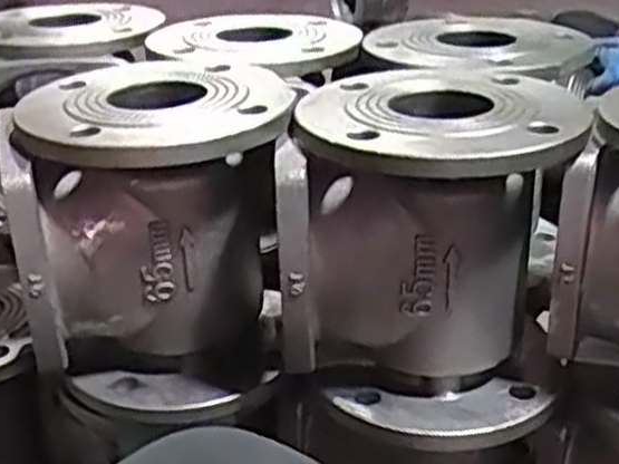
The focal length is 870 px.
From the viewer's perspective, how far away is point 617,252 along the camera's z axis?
0.589 meters

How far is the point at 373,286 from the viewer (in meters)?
0.566

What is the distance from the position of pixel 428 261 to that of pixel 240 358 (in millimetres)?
182

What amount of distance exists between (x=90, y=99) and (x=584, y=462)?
1.398ft

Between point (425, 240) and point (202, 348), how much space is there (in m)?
0.190

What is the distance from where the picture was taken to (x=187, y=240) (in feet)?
1.860

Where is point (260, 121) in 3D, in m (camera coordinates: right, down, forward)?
(-0.031, -0.069, 0.545)

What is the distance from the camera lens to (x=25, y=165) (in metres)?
0.526

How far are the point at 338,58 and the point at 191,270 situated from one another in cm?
24.2

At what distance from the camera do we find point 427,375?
0.587 meters

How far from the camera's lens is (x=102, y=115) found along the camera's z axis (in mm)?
546

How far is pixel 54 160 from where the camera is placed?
0.522m

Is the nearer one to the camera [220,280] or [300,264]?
[300,264]

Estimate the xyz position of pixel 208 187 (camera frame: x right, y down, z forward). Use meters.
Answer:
(-0.066, -0.029, 0.565)

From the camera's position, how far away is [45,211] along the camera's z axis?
53.5cm

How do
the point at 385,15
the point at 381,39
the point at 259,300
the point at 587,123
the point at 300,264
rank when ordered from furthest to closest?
the point at 385,15
the point at 381,39
the point at 259,300
the point at 587,123
the point at 300,264

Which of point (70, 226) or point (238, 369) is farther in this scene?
point (238, 369)

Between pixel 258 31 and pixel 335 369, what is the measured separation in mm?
331

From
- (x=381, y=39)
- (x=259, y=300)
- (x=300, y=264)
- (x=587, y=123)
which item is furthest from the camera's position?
(x=381, y=39)

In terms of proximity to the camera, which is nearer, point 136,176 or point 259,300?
point 136,176

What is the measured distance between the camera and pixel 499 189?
1.705 feet

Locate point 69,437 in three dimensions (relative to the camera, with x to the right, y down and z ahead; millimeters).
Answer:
(-197, 169, 717)

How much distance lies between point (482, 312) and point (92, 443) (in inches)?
13.73
